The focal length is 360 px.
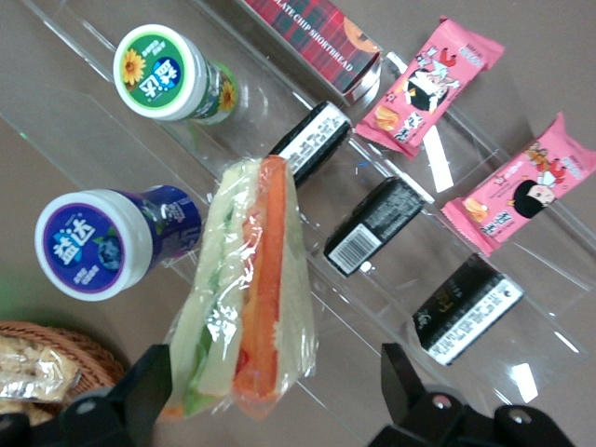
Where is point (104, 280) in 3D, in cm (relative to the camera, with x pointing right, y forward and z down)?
(-9.6, 17.3, 2.8)

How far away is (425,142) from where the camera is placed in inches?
14.09

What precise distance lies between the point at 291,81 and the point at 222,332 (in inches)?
10.92

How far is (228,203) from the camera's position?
206 mm

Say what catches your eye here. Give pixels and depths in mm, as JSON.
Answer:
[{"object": "sandwich", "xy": [251, 289], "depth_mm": 164}]

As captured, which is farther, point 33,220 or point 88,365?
point 33,220

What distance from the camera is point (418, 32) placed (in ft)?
1.131

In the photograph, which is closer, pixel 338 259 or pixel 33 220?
pixel 338 259

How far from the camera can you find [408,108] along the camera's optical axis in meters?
0.294

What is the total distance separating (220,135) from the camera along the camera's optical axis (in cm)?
38.7

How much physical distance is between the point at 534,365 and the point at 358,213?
29.1 centimetres

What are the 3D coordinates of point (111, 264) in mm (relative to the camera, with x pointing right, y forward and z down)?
(-92, 171, 20)

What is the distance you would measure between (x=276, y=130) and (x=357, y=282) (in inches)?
7.25

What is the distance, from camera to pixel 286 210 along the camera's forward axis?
7.68 inches

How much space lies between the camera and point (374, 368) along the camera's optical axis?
40.7 centimetres

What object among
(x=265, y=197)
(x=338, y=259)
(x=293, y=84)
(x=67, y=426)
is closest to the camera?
(x=67, y=426)

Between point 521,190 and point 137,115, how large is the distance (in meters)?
0.392

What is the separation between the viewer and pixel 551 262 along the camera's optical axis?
0.359 m
